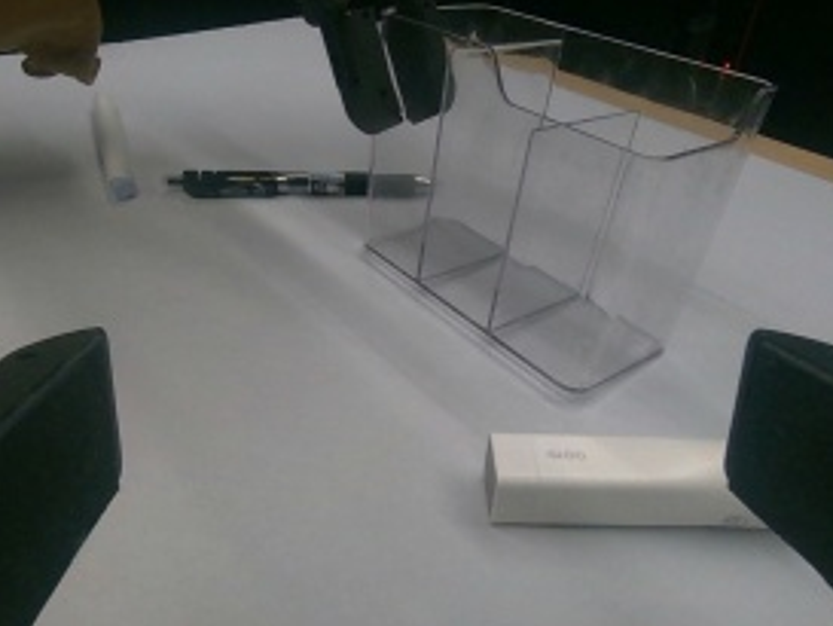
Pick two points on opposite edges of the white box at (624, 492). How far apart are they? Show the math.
Real span ≈ 2.3 cm
Edge pixels: (624, 523), (626, 438)
Span in pixels = √((626 - 624)² + (523 - 438)²) = 85 px
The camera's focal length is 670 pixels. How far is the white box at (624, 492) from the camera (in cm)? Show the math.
Depth = focal length · real span / span in pixels = 670 · 2.3 / 85 = 18.1 cm
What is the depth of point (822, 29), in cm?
169.4
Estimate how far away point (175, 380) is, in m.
0.235
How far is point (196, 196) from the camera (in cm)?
34.7
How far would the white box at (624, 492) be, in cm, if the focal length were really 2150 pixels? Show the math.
Depth = focal length · real span / span in pixels = 2150 · 2.3 / 85 = 58.2 cm
